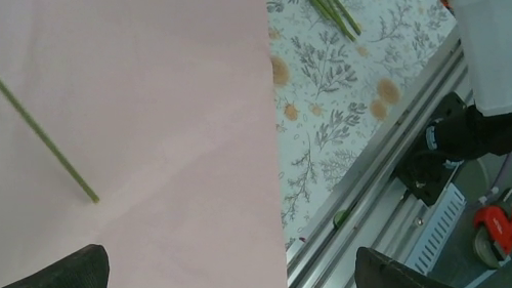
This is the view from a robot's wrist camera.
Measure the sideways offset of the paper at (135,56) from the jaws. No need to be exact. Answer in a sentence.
In the left-right direction, the paper is displaced from the claw by 99 mm left.
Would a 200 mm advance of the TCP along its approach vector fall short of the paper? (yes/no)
Yes
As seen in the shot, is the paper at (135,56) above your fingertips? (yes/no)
Yes.
